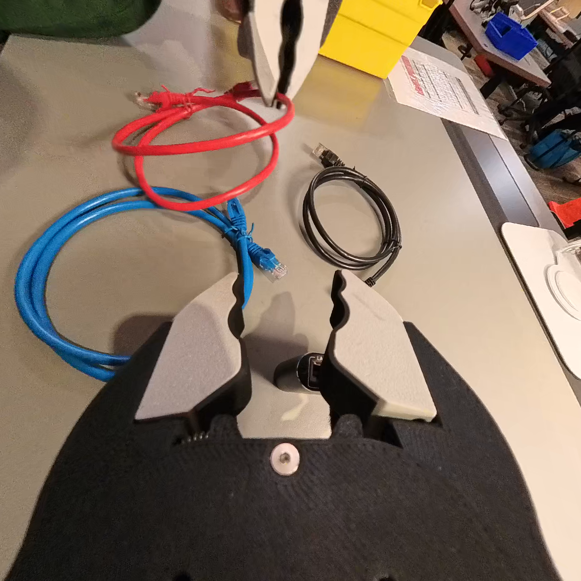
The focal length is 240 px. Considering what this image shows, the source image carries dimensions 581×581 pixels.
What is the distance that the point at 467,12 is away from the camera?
5.735ft

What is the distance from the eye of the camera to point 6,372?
13.5 cm

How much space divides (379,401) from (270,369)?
127mm

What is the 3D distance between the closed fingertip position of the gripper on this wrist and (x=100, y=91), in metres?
0.262

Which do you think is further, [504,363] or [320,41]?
[504,363]

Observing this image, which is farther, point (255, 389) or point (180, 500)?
point (255, 389)

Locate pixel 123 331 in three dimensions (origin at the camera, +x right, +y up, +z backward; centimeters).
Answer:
(-11.0, -2.7, -16.1)

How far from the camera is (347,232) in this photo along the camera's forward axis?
0.260 m

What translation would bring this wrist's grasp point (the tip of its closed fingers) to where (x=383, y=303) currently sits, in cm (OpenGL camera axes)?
(4.0, -1.4, 4.3)

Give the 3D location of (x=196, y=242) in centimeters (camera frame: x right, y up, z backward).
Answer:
(-7.8, 4.0, -20.1)

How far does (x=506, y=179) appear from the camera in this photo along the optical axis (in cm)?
43.5

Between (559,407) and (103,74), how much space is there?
1.896 ft

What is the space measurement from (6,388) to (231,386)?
0.154m

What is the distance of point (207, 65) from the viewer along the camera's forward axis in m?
0.290

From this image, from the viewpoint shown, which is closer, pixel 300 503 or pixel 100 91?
pixel 300 503

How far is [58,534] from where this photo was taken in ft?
0.142

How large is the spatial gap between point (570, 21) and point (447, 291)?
555.3 cm

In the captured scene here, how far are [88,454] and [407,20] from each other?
1.814 ft

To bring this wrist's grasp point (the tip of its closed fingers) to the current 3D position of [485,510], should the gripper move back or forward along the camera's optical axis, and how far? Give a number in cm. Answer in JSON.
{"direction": "back", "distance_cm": 9.8}

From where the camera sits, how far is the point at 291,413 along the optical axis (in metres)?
0.175

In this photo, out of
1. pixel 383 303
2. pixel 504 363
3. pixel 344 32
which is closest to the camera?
pixel 383 303

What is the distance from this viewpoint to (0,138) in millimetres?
182

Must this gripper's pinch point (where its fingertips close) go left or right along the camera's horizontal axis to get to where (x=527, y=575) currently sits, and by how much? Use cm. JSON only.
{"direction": "right", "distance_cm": 3.9}

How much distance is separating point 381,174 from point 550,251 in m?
0.305

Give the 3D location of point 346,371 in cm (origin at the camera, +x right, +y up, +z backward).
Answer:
(1.7, -2.4, -7.2)

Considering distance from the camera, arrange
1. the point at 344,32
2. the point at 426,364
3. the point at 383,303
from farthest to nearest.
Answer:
the point at 344,32
the point at 383,303
the point at 426,364

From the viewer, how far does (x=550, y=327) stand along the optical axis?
305 mm
